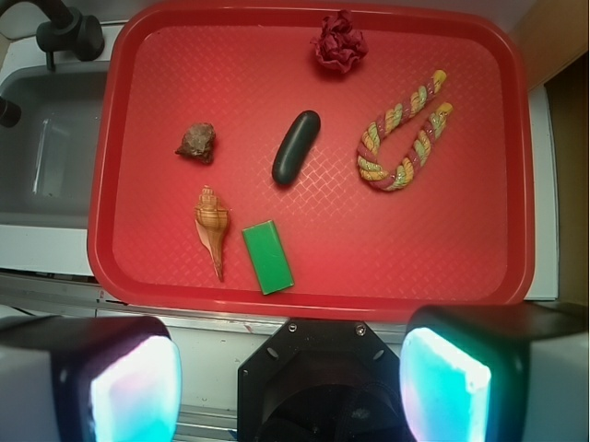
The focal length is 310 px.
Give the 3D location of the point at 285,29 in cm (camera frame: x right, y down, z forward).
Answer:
(0.5, -20.6, 30.9)

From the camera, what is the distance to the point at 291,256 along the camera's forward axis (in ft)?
0.948

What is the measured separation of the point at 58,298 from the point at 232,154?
232 millimetres

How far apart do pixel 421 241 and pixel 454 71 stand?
0.182 metres

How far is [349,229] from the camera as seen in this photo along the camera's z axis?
0.290 metres

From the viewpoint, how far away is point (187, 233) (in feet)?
0.964

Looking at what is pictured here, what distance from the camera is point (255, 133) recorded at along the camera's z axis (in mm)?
300

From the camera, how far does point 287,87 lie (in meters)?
0.303

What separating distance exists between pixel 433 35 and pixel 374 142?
0.477 ft

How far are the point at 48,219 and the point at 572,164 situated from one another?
0.538m

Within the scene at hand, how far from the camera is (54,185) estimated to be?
1.013 feet

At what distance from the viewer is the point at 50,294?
0.976 ft

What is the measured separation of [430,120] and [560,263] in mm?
199

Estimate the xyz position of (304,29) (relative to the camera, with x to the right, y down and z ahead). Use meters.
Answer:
(0.026, -0.205, 0.309)

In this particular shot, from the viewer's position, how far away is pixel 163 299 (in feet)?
0.910

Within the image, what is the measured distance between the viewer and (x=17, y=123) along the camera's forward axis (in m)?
0.316

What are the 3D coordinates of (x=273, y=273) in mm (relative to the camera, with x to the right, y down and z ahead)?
(-6, 43, 275)

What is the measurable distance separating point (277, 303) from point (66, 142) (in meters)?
0.281
